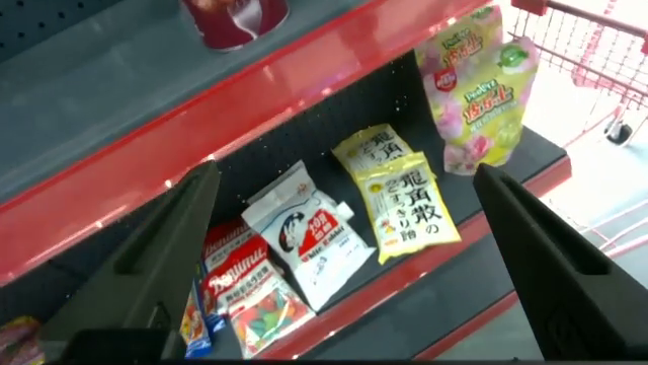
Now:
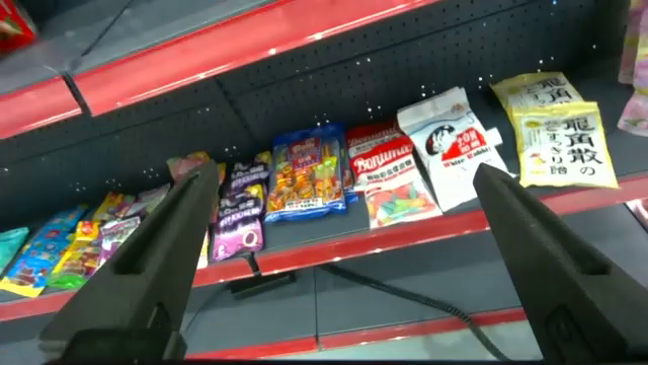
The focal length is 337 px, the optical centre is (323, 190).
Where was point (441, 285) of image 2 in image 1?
[354, 350]
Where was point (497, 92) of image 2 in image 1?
[338, 156]
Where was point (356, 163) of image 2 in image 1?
[212, 283]
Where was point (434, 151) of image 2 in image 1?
[289, 247]
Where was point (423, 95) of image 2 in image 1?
[266, 179]
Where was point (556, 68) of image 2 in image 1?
[382, 120]
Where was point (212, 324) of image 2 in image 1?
out of view
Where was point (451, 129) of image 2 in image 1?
[300, 216]
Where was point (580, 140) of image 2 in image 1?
[419, 196]
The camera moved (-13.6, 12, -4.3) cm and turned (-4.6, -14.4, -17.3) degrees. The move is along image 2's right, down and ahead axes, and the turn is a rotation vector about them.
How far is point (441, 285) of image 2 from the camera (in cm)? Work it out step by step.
Match in image 1: (354, 350)
Lens distortion: small
With the camera's turn undone = (354, 350) rotated by (4.6, 14.4, 17.3) degrees = (393, 338)
Parallax in y = 338 - 285 = 53 px
Pixels from centre = 338 - 190 = 148 px
Depth = (focal length × move down - pixels from centre × move ahead) / parallax = (337 × 12 - 148 × (-4.3)) / 53 = (4044 - (-636.4)) / 53 = 4680.4 / 53 = 88.3 cm
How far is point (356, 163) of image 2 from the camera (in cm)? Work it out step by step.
Match in image 1: (212, 283)
Lens distortion: small
With the camera's turn undone = (212, 283) rotated by (4.6, 14.4, 17.3) degrees = (283, 228)
Parallax in x = 283 - 356 = -73 px
Pixels from centre = 283 - 323 = -40 px
Depth = (focal length × move right - pixels from centre × move ahead) / parallax = (337 × (-13.6) - (-40) × (-4.3)) / (-73) = (-4583.2 - 172) / (-73) = -4755.2 / (-73) = 65.1 cm
